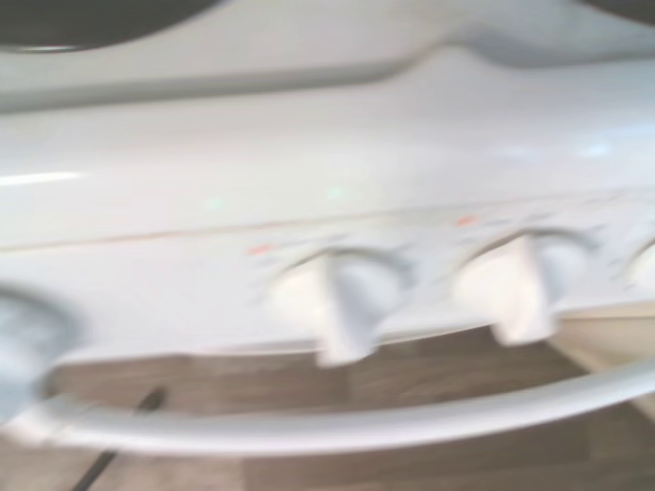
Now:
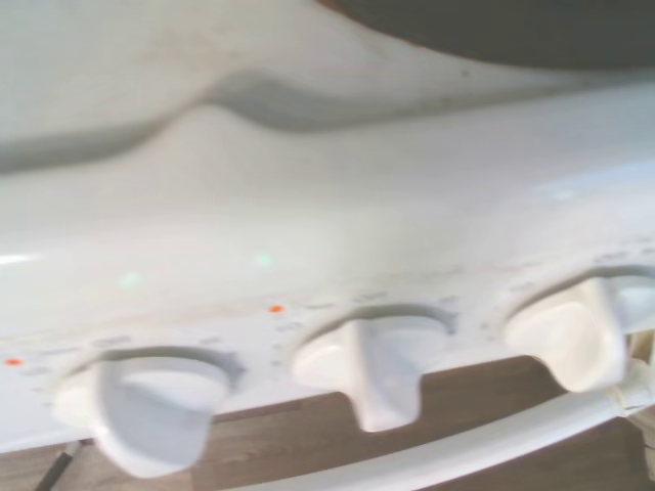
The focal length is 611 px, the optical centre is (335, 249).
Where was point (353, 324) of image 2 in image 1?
[522, 239]
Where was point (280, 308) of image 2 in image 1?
[468, 220]
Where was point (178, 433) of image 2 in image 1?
[364, 325]
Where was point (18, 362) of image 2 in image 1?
[259, 251]
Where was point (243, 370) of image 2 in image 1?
[414, 283]
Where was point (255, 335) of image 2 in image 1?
[437, 246]
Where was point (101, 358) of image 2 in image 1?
[322, 252]
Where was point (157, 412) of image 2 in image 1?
[354, 303]
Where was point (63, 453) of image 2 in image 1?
hidden
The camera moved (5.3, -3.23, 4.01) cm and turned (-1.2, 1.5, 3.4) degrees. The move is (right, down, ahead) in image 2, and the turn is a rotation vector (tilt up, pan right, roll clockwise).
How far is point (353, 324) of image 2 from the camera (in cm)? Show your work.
Match in image 1: (522, 239)
Lens distortion: small
With the camera's turn undone = (522, 239) rotated by (1.2, -1.5, -3.4) degrees = (503, 216)
Parallax in x = 503 - 353 = 150 px
Pixels from centre = 503 - 335 = 168 px
Depth = (focal length * move right - pixels from centre * move ahead) / parallax = (611 * 5.3 - 168 * 4.01) / 150 = (3238.3 - 673.68) / 150 = 2564.62 / 150 = 17.1 cm
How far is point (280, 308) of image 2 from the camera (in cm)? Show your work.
Match in image 1: (468, 220)
Lens distortion: small
With the camera's turn undone = (468, 220) rotated by (1.2, -1.5, -3.4) degrees = (449, 200)
Parallax in x = 449 - 280 = 169 px
Pixels from centre = 449 - 335 = 114 px
Depth = (focal length * move right - pixels from centre * move ahead) / parallax = (611 * 5.3 - 114 * 4.01) / 169 = (3238.3 - 457.14) / 169 = 2781.16 / 169 = 16.5 cm
